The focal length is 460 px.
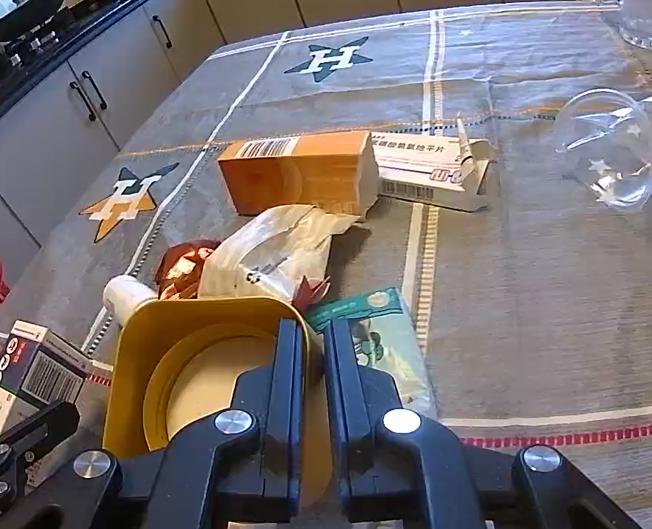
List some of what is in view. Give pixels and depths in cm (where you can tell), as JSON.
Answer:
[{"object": "mustard-yellow cap", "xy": [201, 368], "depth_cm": 13.7}, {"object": "clear cup", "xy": [621, 145]}]

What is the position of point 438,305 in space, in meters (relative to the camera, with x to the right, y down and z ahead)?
(0.059, 0.022, 0.234)

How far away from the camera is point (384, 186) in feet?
0.968

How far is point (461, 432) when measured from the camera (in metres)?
0.186

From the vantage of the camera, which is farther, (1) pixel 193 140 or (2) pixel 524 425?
(1) pixel 193 140

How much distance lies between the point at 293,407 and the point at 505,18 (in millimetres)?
524

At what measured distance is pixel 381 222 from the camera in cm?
28.7

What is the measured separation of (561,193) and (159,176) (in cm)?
34.0

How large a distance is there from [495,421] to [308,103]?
0.339m

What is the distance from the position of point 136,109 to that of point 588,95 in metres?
1.309

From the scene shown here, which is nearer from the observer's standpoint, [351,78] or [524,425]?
[524,425]

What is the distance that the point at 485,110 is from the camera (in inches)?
13.12

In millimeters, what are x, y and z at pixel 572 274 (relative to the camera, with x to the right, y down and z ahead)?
(133, 8, 220)

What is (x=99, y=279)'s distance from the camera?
32.2cm

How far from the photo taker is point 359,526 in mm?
163

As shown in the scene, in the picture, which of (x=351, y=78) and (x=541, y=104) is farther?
(x=351, y=78)

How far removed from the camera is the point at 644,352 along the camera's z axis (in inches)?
6.97

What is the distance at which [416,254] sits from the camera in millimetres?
261
